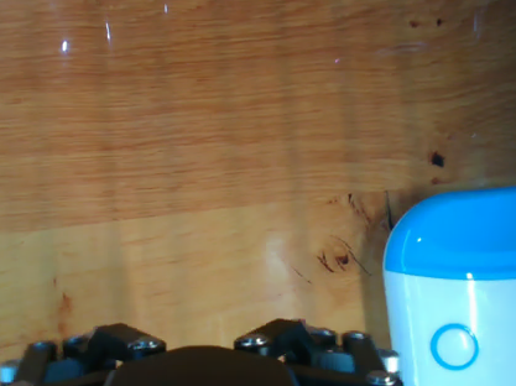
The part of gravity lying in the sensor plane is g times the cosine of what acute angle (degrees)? 82 degrees.
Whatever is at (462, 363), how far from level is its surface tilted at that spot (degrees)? 4 degrees.
